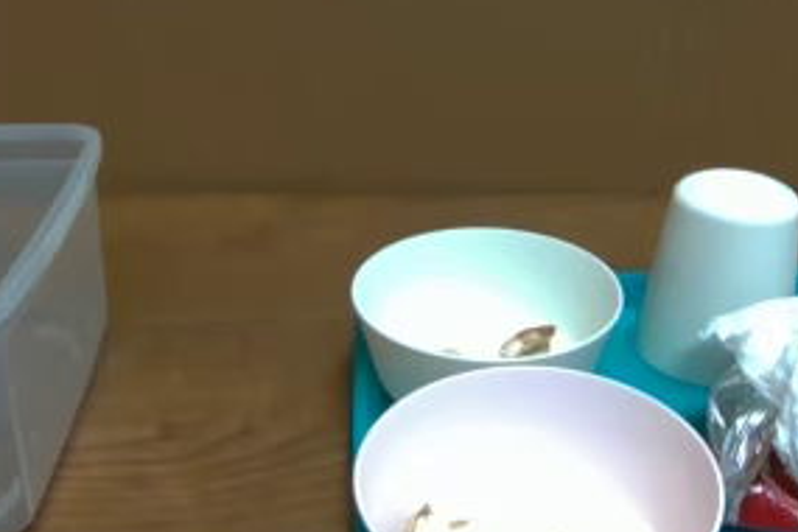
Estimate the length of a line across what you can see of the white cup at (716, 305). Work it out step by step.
True size: about 9.9 cm
Edges: (697, 383), (750, 171)
Size in the image = sqrt((750 - 697)^2 + (383 - 171)^2) = 219 px
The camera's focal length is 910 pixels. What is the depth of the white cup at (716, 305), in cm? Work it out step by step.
Distance from the camera = focal length * true size / size in the image = 910 * 9.9 / 219 = 41.1 cm
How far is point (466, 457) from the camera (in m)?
0.342
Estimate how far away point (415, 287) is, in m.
0.443
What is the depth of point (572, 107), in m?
0.600
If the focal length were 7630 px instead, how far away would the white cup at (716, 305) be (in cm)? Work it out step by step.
Distance from the camera = focal length * true size / size in the image = 7630 * 9.9 / 219 = 344.9 cm
